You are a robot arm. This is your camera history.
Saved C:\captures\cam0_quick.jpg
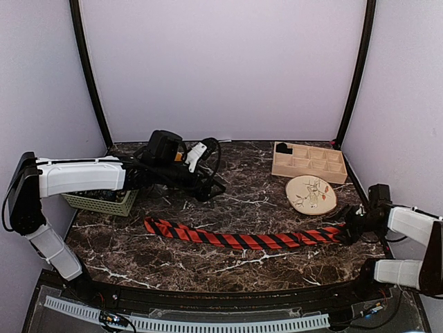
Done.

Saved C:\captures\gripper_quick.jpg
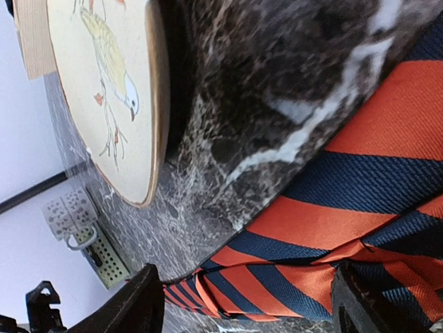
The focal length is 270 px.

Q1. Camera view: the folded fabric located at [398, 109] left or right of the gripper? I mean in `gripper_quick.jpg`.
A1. right

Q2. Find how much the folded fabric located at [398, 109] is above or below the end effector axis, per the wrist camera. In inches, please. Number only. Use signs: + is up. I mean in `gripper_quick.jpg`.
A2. 2.7

